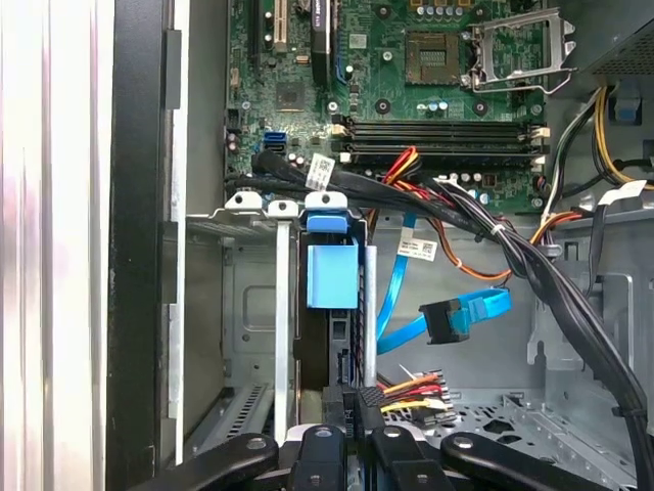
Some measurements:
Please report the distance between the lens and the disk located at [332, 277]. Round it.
17 cm

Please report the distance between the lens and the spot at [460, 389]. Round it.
32 cm

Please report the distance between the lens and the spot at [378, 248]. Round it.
32 cm

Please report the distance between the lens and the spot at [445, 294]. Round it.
32 cm

